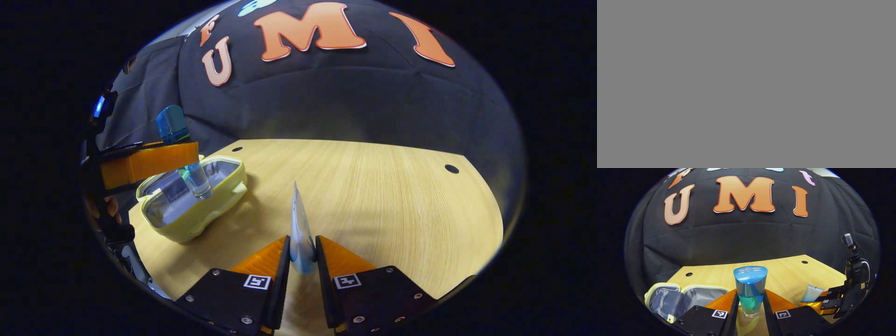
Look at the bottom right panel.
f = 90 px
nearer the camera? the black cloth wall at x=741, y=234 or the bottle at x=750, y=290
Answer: The bottle
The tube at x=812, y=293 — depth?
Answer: 0.174 m
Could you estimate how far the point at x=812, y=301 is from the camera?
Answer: 0.163 m
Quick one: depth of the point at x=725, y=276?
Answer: 0.498 m
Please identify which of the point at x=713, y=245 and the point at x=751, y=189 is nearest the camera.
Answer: The point at x=751, y=189
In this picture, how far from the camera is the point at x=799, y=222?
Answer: 0.548 m
